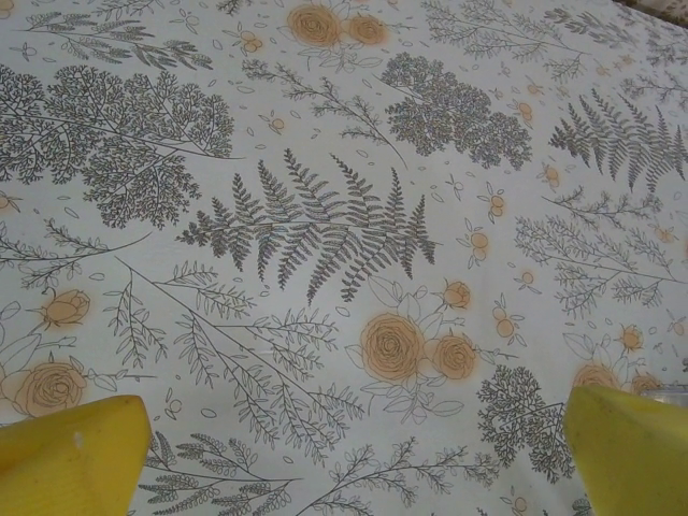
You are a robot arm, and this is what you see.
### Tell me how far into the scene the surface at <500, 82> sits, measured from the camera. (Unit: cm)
around 34.3cm

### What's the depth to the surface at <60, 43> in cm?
around 25.3cm

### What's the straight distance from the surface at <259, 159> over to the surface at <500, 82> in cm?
around 21.4cm

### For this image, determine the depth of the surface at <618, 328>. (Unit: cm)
around 29.8cm

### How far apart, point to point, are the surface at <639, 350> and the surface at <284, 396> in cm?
around 25.3cm

